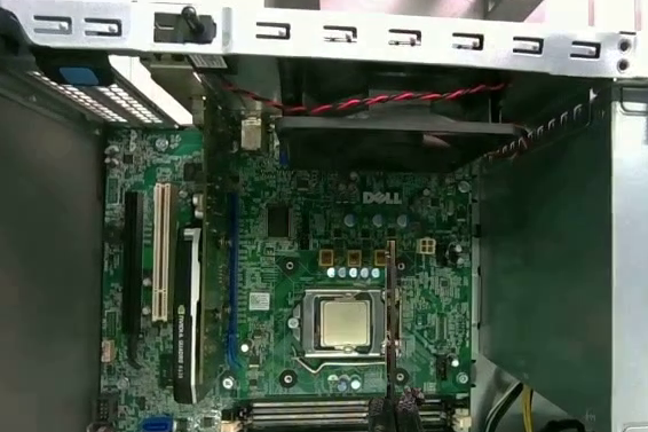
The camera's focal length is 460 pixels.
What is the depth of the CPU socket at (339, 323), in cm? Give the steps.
Real span ≈ 4.6 cm
Opposite edges: (339, 289), (339, 358)
Apparent span = 358 - 289 = 69 px
Depth = focal length · real span / apparent span = 460 · 4.6 / 69 = 30.7 cm
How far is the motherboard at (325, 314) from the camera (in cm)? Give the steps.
Real span ≈ 24.4 cm
Opposite edges: (103, 301), (470, 323)
Apparent span = √((470 - 103)² + (323 - 301)²) = 368 px
Depth = focal length · real span / apparent span = 460 · 24.4 / 368 = 30.5 cm
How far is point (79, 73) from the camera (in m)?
0.169
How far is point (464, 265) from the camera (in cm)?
31.5
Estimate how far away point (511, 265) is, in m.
0.271
